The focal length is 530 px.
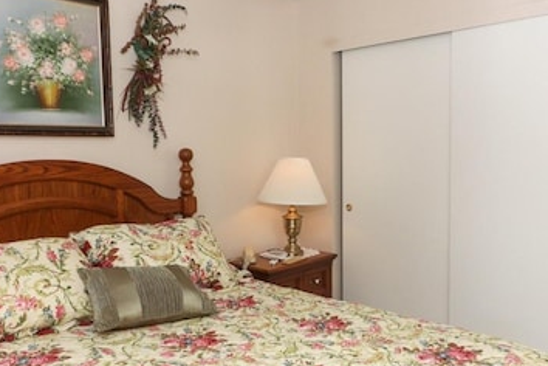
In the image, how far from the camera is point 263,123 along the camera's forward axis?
347 cm

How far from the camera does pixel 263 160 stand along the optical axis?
11.5 ft

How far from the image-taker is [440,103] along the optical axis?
2937 millimetres

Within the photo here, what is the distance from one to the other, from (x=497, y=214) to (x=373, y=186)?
0.82 metres

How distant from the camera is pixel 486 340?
1.67 m

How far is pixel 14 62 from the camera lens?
2392 mm

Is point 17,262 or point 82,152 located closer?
point 17,262

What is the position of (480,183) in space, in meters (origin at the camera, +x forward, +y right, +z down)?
(2.77, 1.13, 0.00)

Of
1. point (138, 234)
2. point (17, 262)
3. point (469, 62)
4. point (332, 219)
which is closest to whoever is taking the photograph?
point (17, 262)

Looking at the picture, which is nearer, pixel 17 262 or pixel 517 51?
pixel 17 262

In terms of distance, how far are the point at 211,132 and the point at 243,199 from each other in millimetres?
481

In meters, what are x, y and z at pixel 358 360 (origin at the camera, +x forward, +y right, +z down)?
(1.56, 0.26, 0.53)

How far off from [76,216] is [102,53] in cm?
80

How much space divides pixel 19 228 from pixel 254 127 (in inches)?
60.3

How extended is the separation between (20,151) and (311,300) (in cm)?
144

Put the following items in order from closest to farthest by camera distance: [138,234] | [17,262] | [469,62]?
[17,262] → [138,234] → [469,62]

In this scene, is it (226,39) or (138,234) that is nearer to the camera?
(138,234)

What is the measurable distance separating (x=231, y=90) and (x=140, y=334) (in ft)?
5.81

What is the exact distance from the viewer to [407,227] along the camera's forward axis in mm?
3149

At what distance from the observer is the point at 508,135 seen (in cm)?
265

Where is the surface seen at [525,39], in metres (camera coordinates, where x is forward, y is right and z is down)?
(2.56, 1.27, -0.72)

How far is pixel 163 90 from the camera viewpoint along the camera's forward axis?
2931 millimetres

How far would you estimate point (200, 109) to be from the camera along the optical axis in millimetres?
3111
